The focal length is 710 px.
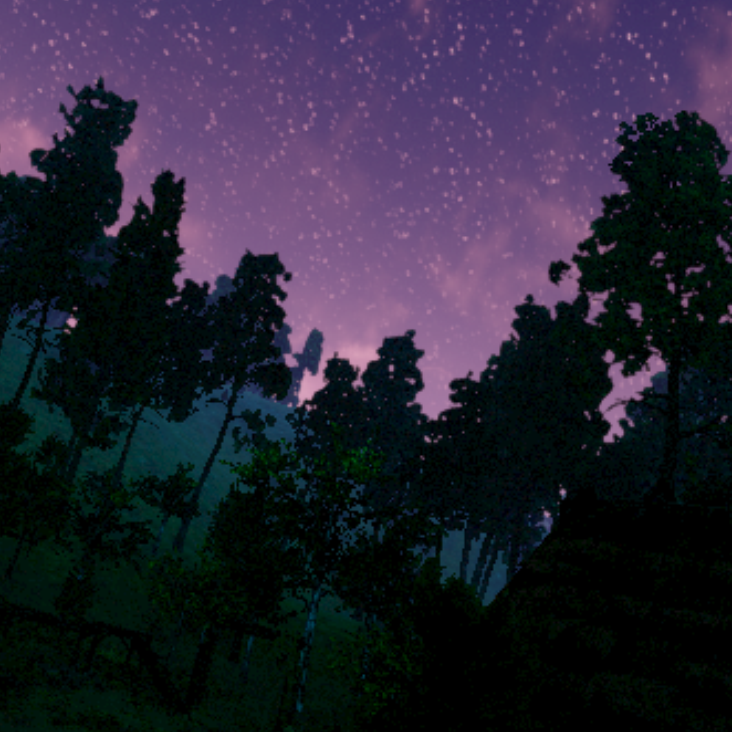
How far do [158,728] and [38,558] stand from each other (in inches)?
1139

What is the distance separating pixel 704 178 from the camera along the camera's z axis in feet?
220

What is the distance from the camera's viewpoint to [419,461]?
64869 mm

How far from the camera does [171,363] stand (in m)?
66.8

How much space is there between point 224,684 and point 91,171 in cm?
4900

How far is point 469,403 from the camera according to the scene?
68.8m

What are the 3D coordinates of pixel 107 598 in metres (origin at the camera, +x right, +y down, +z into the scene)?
(-17.60, 15.47, 47.10)

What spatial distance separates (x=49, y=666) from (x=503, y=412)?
6305 centimetres

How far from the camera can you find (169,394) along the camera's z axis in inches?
2545

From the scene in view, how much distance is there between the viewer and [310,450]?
234 ft

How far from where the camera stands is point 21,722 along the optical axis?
746 inches

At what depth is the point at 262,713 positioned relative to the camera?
3239 cm

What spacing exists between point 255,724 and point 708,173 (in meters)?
59.2

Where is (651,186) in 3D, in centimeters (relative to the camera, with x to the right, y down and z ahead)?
(2542, -1689, 6928)

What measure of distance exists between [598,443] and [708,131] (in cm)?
3112

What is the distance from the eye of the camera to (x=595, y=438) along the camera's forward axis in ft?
244

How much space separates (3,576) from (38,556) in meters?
6.26

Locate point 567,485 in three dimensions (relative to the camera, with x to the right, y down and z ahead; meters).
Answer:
(18.28, 10.82, 73.67)
